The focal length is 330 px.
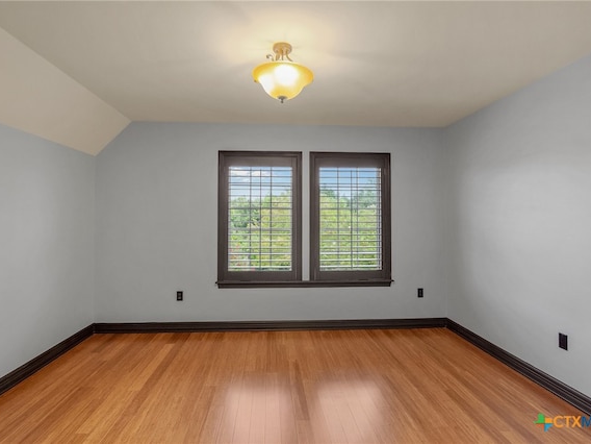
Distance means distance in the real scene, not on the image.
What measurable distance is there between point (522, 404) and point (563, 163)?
1776mm

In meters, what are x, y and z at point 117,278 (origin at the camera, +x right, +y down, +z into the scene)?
(-2.06, 0.65, 3.80)

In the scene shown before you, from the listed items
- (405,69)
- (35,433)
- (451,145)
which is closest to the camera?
(35,433)

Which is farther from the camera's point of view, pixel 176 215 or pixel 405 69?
pixel 176 215

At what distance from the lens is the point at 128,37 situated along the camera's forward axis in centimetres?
203

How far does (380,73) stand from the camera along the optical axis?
257 centimetres

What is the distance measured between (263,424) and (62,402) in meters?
1.47

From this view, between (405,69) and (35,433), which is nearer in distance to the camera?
(35,433)

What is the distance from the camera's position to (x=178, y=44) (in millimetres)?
2119

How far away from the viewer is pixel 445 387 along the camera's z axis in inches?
101

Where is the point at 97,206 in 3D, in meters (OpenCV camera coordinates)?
(-2.29, -0.18, 3.78)

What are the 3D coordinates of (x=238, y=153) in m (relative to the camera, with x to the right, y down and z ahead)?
(-0.67, -0.81, 3.92)

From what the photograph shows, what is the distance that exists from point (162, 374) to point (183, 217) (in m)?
1.74

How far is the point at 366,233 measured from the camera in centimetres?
407

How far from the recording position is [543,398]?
2465 millimetres

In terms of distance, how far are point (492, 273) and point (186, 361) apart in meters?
3.04

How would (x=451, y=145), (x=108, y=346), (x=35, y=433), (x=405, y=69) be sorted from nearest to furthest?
(x=35, y=433) < (x=405, y=69) < (x=108, y=346) < (x=451, y=145)

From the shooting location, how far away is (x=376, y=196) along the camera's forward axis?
4.09 meters

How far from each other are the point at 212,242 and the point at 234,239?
0.84 ft

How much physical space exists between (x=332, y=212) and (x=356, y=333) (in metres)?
1.44

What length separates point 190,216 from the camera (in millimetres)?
3866

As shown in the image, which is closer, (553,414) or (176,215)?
(553,414)

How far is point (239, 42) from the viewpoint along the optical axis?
2096 millimetres
